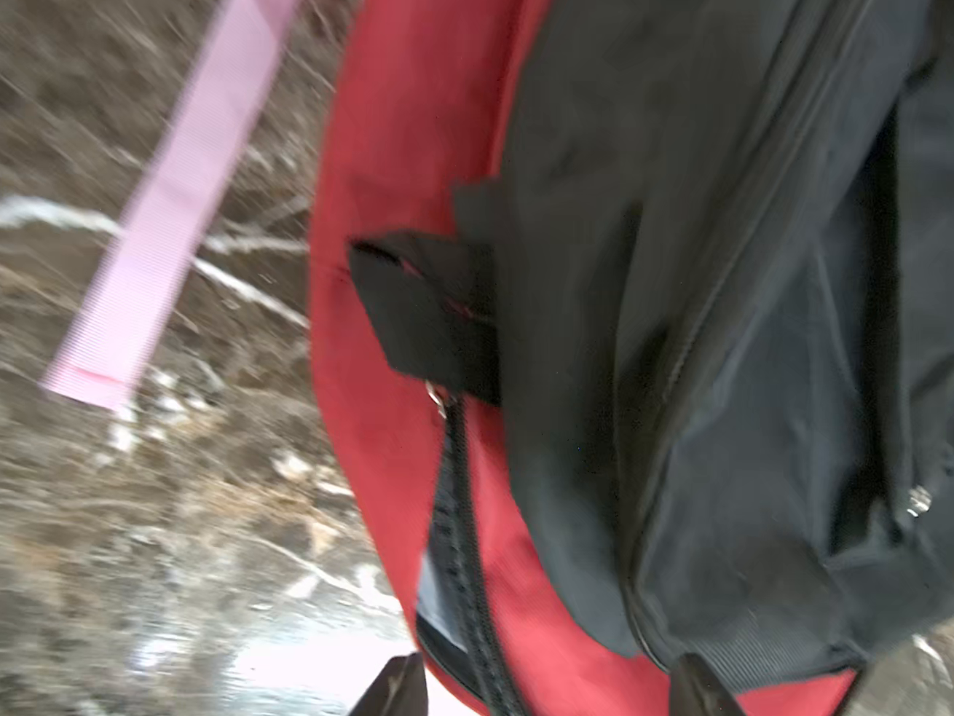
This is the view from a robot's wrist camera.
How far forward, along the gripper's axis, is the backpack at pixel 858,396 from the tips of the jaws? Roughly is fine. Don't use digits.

one hundred thirty-six millimetres

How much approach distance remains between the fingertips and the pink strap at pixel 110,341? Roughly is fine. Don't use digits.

one hundred forty millimetres

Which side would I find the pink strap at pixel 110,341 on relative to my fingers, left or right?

left

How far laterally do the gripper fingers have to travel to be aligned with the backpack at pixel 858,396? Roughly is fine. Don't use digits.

one hundred forty-two millimetres to the right

